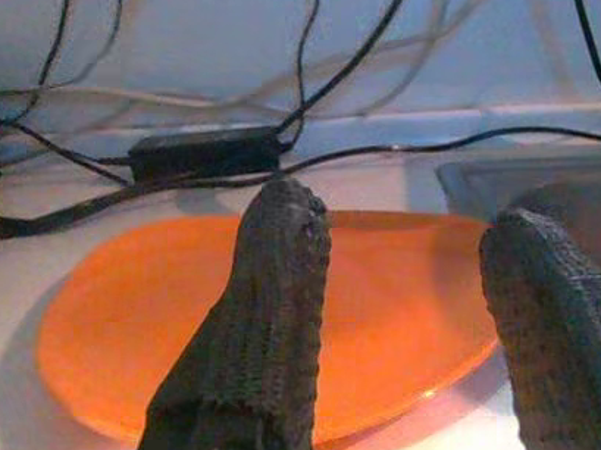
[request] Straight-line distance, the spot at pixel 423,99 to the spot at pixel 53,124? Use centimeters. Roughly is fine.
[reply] Roughly 35 centimeters.
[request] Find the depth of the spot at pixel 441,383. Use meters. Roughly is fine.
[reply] The spot at pixel 441,383 sits about 0.21 meters away.
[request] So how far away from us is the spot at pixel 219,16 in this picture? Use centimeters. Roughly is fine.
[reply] 53 centimeters.
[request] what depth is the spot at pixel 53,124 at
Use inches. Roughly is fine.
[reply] Its depth is about 23 inches.
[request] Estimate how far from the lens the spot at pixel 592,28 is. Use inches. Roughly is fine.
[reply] Roughly 20 inches.
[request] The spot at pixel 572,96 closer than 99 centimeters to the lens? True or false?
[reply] true
